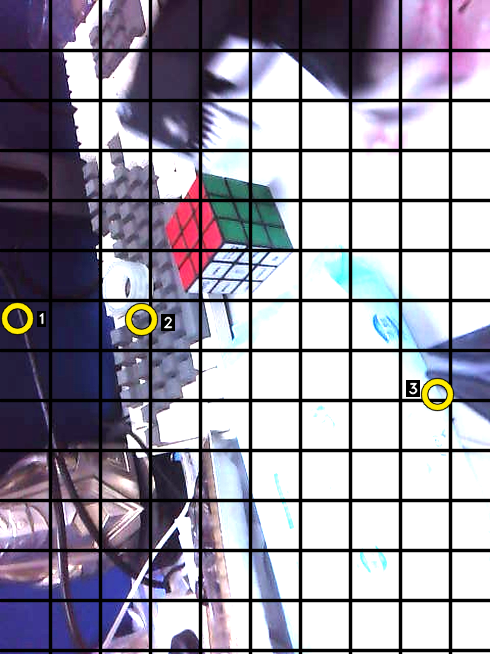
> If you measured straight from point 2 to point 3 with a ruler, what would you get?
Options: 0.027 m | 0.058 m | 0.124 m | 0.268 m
0.268 m
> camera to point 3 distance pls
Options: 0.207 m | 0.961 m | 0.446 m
0.207 m
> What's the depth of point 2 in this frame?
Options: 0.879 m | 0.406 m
0.406 m
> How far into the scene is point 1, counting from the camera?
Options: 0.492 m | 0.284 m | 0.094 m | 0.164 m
0.492 m
